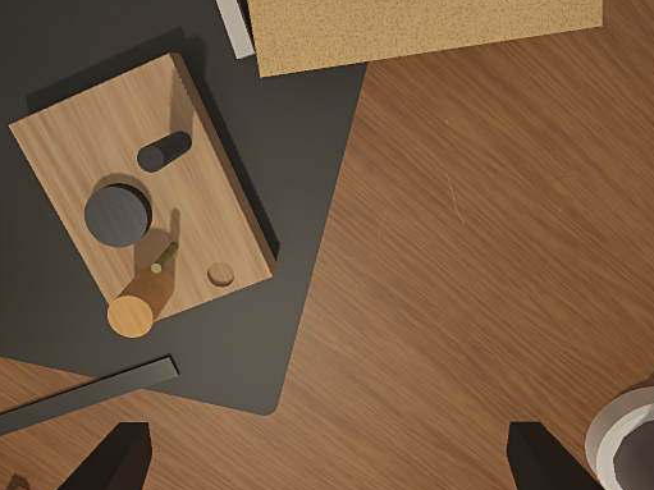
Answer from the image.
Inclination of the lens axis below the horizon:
71°
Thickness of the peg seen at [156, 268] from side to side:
0.006 metres
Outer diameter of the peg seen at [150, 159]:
0.013 metres
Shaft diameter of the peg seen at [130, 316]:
0.026 metres
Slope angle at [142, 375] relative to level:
1°
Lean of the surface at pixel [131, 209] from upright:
90°
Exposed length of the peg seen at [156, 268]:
0.037 metres
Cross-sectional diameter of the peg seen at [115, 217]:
0.038 metres
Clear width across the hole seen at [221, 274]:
0.017 metres
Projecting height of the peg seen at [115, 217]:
0.010 metres
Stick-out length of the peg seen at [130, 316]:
0.045 metres
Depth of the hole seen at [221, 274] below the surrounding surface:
0.004 metres
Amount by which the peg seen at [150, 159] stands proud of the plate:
0.058 metres
